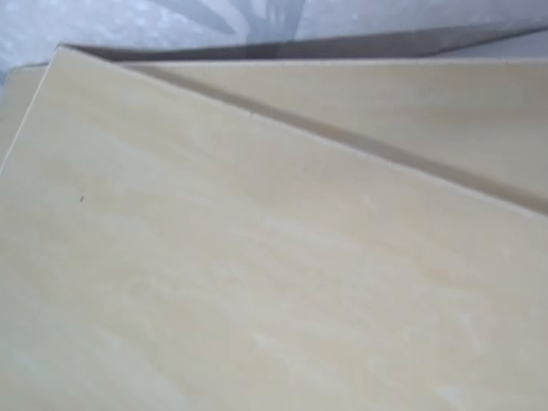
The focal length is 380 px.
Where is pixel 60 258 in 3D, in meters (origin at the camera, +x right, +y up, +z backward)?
(-0.128, -0.033, -0.264)

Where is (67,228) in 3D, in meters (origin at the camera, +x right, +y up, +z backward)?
(-0.125, -0.016, -0.267)

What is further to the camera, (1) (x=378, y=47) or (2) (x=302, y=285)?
(1) (x=378, y=47)

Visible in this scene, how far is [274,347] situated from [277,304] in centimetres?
2.0

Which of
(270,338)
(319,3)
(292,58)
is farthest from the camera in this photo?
(292,58)

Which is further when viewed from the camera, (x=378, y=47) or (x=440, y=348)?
(x=378, y=47)

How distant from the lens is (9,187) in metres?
0.29

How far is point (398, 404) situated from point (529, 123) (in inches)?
5.61

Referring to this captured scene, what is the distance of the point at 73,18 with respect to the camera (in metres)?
0.28

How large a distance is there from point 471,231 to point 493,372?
62 mm

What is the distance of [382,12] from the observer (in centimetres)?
22.7

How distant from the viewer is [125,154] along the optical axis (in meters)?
0.26

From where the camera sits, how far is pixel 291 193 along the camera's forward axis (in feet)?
0.70

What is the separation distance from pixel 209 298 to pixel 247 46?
160 millimetres

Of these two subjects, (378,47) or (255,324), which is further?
(378,47)

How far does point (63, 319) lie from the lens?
0.25 meters

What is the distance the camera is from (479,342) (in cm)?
15.8

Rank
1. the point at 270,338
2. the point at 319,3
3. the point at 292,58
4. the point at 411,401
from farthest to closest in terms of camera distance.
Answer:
the point at 292,58, the point at 319,3, the point at 270,338, the point at 411,401

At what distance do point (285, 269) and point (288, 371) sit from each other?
0.160 feet

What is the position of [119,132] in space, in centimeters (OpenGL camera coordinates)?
(-9.3, 4.1, -27.0)

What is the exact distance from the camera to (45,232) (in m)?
0.27

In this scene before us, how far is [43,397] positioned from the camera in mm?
243

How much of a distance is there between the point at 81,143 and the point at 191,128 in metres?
0.08
